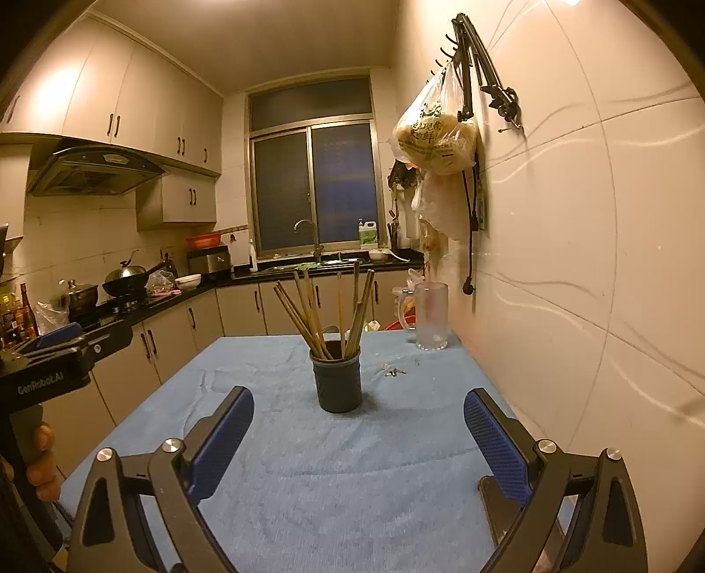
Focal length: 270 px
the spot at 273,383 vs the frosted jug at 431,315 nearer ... The spot at 273,383
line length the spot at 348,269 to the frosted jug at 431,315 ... 111.3 centimetres
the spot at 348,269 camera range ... 166.2 centimetres
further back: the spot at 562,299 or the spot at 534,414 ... The spot at 534,414
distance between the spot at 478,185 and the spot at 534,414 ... 61.3 centimetres
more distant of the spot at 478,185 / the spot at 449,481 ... The spot at 478,185
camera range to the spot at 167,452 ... 6.4 centimetres
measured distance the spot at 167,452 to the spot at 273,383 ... 47.8 centimetres
